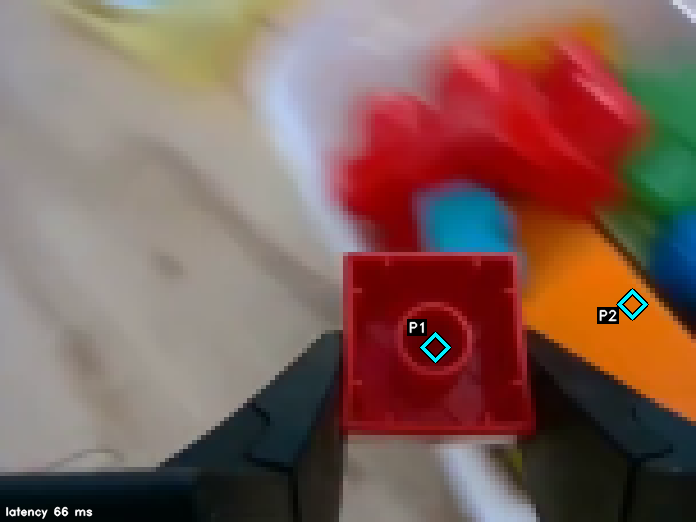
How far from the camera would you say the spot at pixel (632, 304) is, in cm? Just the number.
14.3
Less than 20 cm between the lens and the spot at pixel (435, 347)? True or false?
True.
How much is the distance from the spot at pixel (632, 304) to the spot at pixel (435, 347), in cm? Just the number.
7.8
